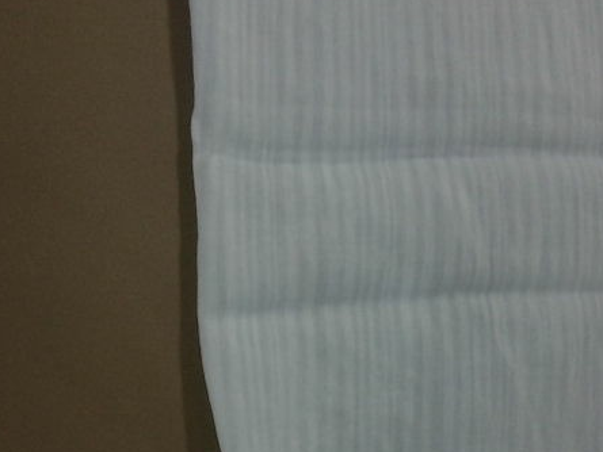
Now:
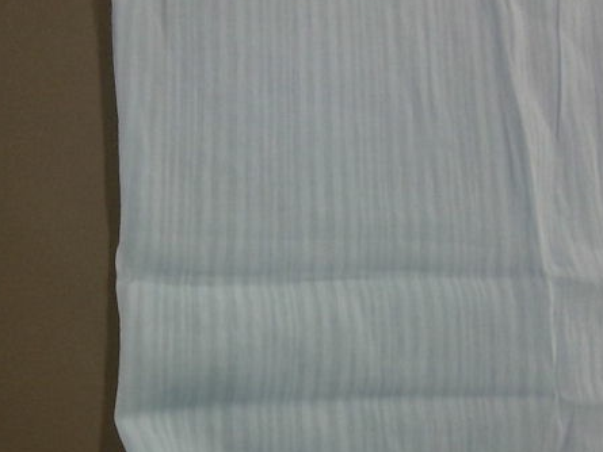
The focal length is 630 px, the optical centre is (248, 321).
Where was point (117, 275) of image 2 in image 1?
[193, 148]
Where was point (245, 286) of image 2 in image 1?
[336, 164]
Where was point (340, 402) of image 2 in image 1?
[444, 298]
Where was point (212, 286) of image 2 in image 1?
[298, 163]
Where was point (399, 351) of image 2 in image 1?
[510, 239]
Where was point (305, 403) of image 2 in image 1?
[405, 301]
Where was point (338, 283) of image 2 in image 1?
[440, 161]
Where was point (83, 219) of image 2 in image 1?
[147, 86]
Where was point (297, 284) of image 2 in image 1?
[394, 163]
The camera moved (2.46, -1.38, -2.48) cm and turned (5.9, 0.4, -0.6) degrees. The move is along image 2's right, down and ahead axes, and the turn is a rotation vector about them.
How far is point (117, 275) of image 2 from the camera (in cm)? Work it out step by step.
In image 1: (193, 148)
Lens distortion: small
Without the rotation = (193, 148) rotated by (-5.9, -0.4, 0.6) degrees = (191, 215)
Shift in x = 191 - 117 = 74 px
Pixels from centre = 191 - 248 = -57 px
Depth = (focal length × move right - pixels from centre × move ahead) / shift = (630 × 2.46 - (-57) × (-2.48)) / 74 = (1549.8 - 141.36) / 74 = 1408.44 / 74 = 19.0 cm
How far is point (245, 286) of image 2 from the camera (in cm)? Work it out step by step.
In image 1: (336, 164)
Lens distortion: small
Without the rotation = (336, 164) rotated by (-5.9, -0.4, 0.6) degrees = (331, 232)
Shift in x = 331 - 245 = 86 px
Pixels from centre = 331 - 248 = 83 px
Depth = (focal length × move right - pixels from centre × move ahead) / shift = (630 × 2.46 - 83 × (-2.48)) / 86 = (1549.8 - (-205.84)) / 86 = 1755.64 / 86 = 20.4 cm
